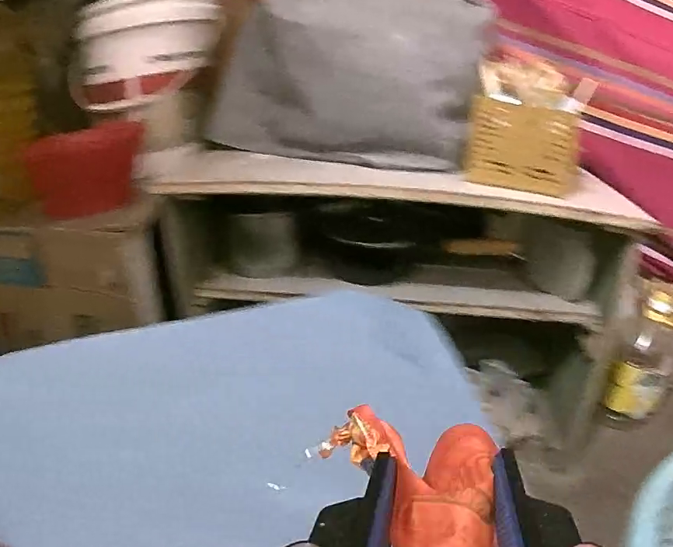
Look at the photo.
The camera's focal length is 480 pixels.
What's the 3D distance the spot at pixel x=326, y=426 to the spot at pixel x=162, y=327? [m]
About 0.20 m, straight-line.
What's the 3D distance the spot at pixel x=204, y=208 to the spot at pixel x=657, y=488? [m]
About 0.78 m, straight-line.
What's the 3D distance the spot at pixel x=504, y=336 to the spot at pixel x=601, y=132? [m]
About 0.51 m, straight-line.
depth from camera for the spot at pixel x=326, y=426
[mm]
The spot at pixel x=326, y=426 sits about 319 mm away.
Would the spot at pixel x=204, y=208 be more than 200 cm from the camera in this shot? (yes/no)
no
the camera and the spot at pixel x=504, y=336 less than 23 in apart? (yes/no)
no
